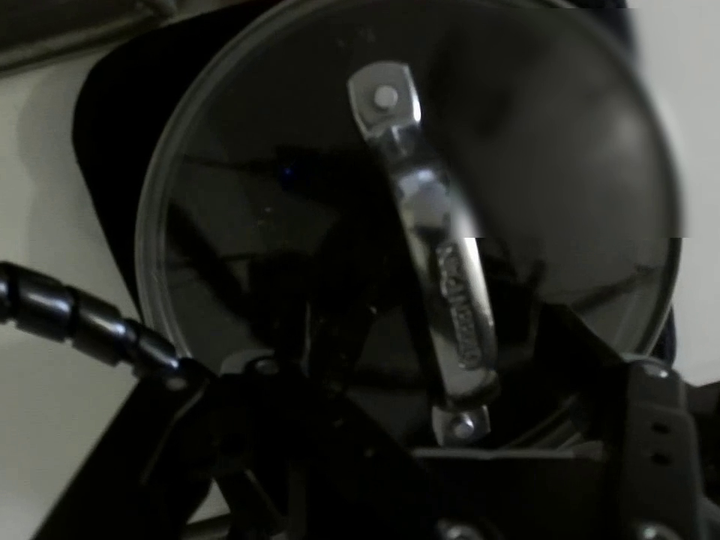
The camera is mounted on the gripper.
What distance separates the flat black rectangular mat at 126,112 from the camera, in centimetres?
16.0
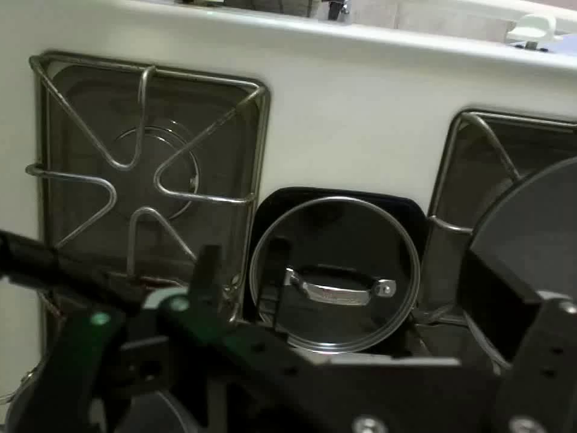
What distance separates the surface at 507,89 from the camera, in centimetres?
41.3
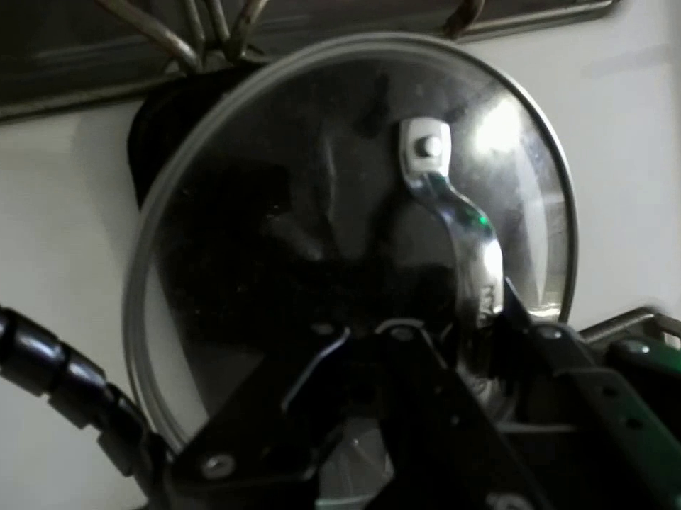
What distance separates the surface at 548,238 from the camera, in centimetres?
19.8
